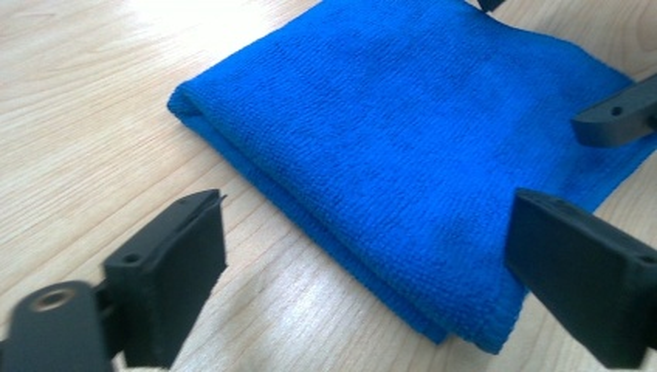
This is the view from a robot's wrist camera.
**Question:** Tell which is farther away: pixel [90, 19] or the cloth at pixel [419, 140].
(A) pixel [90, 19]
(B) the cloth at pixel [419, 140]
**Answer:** (A)

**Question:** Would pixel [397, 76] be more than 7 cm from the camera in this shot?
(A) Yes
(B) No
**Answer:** (A)

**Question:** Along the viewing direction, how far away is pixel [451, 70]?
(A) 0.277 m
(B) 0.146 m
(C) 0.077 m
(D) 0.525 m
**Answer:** (B)

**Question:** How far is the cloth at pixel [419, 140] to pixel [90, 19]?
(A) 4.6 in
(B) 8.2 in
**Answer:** (B)

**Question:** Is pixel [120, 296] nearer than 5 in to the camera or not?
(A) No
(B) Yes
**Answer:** (B)

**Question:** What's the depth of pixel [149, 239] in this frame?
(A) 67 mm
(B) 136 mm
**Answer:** (A)

